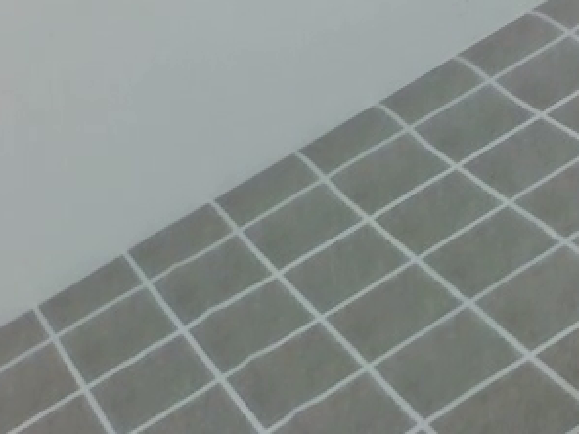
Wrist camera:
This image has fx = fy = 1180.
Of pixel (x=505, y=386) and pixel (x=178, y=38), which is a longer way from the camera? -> pixel (x=178, y=38)
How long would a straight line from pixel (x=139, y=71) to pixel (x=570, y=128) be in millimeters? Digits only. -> 155
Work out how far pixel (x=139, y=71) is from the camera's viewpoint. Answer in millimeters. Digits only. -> 402
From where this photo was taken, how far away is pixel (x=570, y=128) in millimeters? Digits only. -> 428
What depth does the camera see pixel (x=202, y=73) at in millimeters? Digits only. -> 416
